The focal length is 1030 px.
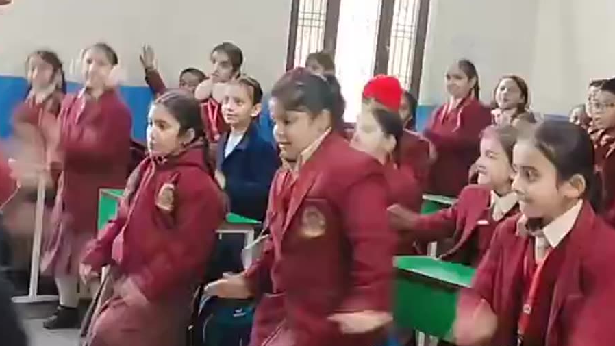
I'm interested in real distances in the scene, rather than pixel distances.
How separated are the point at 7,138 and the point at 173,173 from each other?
7.14 ft

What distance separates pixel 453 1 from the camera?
7745 millimetres

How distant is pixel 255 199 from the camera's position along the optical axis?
14.1 feet

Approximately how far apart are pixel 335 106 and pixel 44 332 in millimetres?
2558

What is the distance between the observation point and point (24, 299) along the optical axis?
4.99 meters

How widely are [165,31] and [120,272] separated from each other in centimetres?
293

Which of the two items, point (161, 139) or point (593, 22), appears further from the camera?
point (593, 22)

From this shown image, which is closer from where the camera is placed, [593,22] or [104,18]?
[104,18]

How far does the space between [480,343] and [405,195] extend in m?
1.80

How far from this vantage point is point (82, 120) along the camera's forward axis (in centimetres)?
478

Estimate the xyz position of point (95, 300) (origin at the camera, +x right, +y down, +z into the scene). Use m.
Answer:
(-0.79, 0.48, 3.81)

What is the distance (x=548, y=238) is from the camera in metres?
2.10

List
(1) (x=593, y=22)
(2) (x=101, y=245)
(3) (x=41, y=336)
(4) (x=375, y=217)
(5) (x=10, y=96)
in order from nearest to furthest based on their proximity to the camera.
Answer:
(4) (x=375, y=217)
(2) (x=101, y=245)
(3) (x=41, y=336)
(5) (x=10, y=96)
(1) (x=593, y=22)

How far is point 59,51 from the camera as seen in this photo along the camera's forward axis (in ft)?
18.7

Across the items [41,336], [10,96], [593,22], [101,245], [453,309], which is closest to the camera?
[453,309]

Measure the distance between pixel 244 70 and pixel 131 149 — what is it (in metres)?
1.81

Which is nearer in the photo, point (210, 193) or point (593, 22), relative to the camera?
point (210, 193)

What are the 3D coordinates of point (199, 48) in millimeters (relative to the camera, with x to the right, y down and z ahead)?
(-665, -764, 6317)

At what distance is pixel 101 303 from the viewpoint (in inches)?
143

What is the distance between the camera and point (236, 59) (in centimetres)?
543

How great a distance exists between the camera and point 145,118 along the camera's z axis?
5.98m

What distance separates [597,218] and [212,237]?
63.3 inches

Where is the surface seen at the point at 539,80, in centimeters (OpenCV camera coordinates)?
(187, -74, 837)
